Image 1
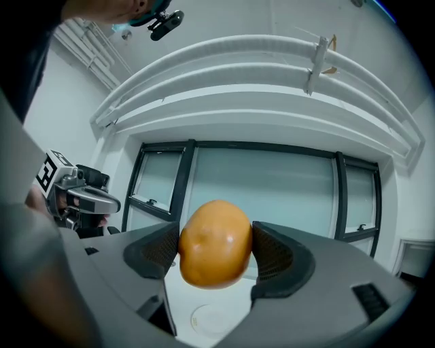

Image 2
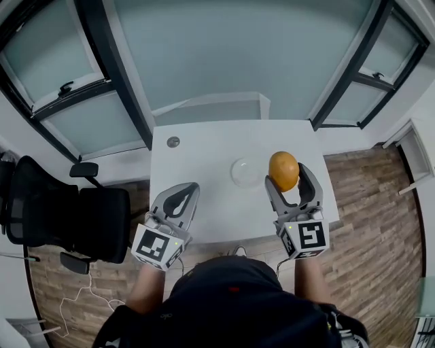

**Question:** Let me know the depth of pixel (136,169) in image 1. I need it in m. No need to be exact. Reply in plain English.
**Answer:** It's roughly 1.35 meters from the lens.

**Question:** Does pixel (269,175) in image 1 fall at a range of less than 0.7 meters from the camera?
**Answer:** no

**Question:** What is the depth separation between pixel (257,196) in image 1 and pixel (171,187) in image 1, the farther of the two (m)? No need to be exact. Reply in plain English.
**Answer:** 0.23 meters behind.

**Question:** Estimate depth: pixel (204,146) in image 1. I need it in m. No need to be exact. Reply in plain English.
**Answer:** It's roughly 1.21 meters from the lens.

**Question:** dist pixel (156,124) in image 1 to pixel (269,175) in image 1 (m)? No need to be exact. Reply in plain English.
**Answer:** I get 1.42 meters.

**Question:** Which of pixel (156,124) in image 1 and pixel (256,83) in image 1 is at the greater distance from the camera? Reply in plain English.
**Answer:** Pixel (156,124) in image 1, it's more distant.

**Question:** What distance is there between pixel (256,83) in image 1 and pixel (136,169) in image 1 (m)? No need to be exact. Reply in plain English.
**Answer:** ~1.82 meters

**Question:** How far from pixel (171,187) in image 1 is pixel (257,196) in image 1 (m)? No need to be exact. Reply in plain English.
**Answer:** Close to 0.97 meters.

